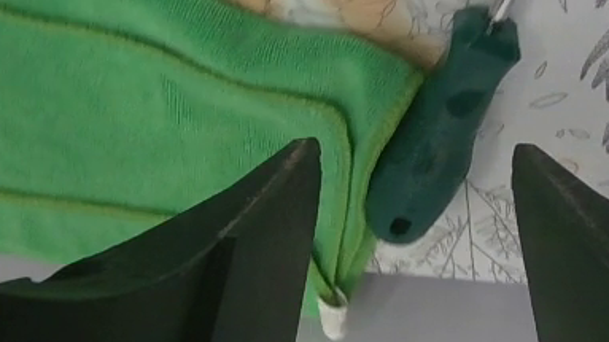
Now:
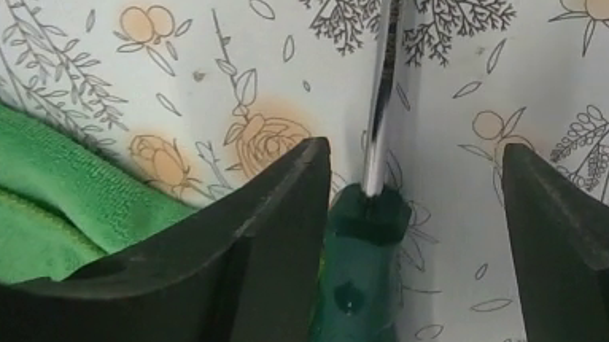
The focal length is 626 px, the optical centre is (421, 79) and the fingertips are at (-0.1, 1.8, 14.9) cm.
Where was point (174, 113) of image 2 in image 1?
out of view
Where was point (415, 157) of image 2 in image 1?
out of view
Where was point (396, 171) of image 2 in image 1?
out of view
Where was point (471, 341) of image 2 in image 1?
[528, 134]
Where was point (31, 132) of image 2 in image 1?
out of view
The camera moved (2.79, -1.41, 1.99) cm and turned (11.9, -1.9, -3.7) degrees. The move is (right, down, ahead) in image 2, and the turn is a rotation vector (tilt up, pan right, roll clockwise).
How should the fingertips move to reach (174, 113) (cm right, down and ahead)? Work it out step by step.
Match in image 1: out of view, so can't triangulate
Depth by eye ~ 17.8 cm
Right of the camera = (x - centre x) * depth / focal length = (174 - 421) * 17.8 / 626 = -7.0 cm
Down from the camera = (y - centre y) * depth / focal length = (113 - 79) * 17.8 / 626 = 1.0 cm
From the fingertips = (right, down, depth) - fingertips = (-7.0, 1.0, 17.8) - (-0.1, 1.8, 14.9) = (-6.9, -0.8, 2.9) cm
If I closed now, would that point be between the fingertips? no
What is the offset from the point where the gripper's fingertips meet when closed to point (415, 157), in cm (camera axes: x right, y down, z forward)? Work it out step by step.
Match in image 1: out of view, so can't triangulate
Depth by eye ~ 17.0 cm
Right of the camera = (x - centre x) * depth / focal length = (415 - 421) * 17.0 / 626 = -0.2 cm
Down from the camera = (y - centre y) * depth / focal length = (157 - 79) * 17.0 / 626 = 2.1 cm
From the fingertips = (right, down, depth) - fingertips = (-0.2, 2.1, 17.0) - (-0.1, 1.8, 14.9) = (-0.1, 0.3, 2.1) cm
If I closed now, would that point be between the fingertips? maybe
